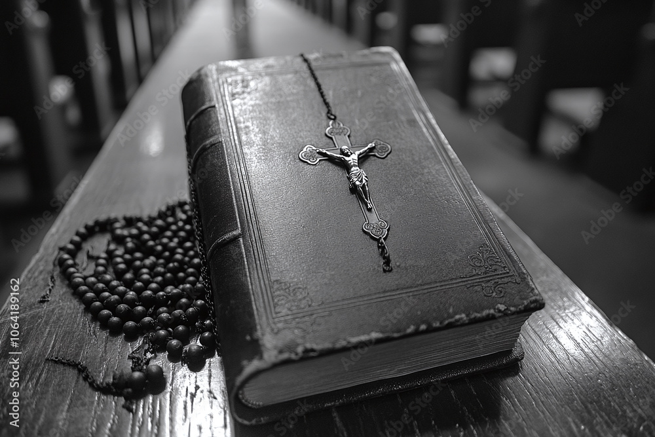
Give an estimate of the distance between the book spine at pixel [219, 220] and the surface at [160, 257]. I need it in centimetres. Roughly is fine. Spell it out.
Seven centimetres.
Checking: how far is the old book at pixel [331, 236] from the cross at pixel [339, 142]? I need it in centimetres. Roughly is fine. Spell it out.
Six centimetres.
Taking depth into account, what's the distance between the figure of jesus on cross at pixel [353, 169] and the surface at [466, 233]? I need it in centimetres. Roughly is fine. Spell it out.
Six centimetres.
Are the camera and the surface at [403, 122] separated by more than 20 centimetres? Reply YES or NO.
YES.
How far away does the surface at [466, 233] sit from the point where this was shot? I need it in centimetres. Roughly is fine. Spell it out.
Thirty-two centimetres.
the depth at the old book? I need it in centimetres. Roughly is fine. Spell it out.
Thirty-one centimetres.
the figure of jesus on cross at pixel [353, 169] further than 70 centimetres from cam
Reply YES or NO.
NO.
